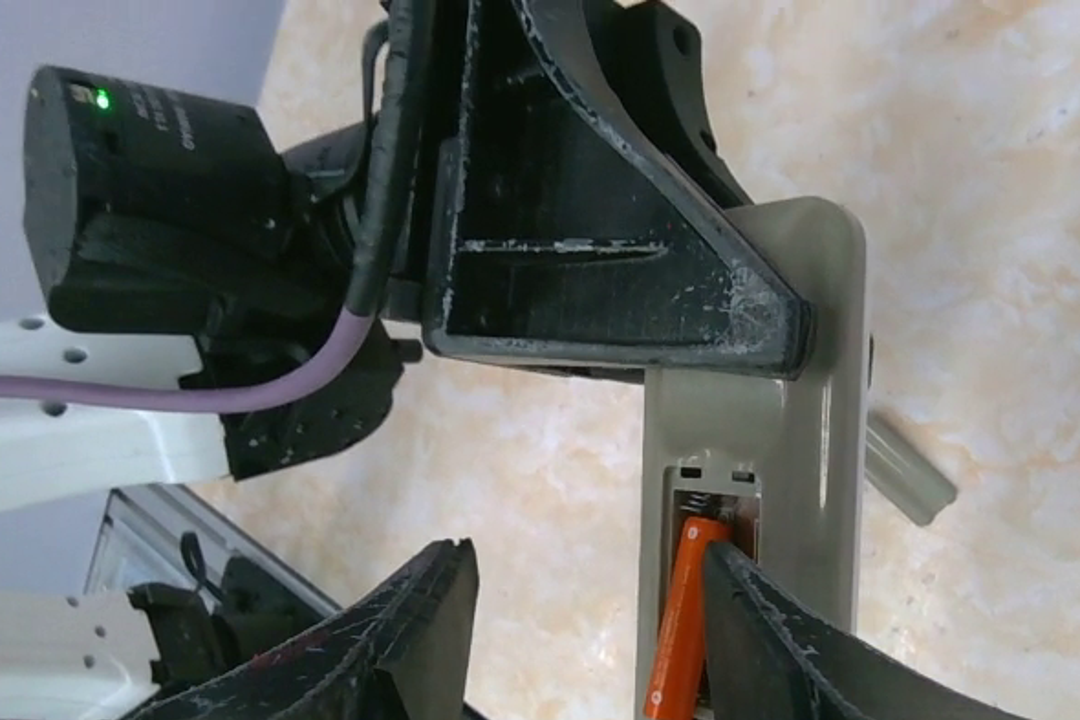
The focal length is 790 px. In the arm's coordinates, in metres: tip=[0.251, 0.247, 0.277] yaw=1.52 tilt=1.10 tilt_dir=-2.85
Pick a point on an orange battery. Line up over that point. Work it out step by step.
Orange battery: pixel (680, 640)
Going straight down, the gripper lands at: (649, 553)
Offset right in the image: about 0.009 m
Offset up in the image: about -0.018 m
Image right, in the arm's axes = (cos(yaw), sin(yaw)) = (cos(1.52), sin(1.52)) = (0.051, 0.999)
Image up, in the arm's axes = (-sin(yaw), cos(yaw)) = (-0.999, 0.051)
Move = offset right * image right + offset up * image up = 0.009 * (0.051, 0.999) + (-0.018) * (-0.999, 0.051) = (0.018, 0.008) m
Target = tip + move = (0.251, 0.247) + (0.018, 0.008) = (0.269, 0.255) m
Distance to move = sqrt(0.018^2 + 0.008^2) = 0.01970 m
Lined up already (within 0.02 m)? 0.01970 < 0.02, so yes
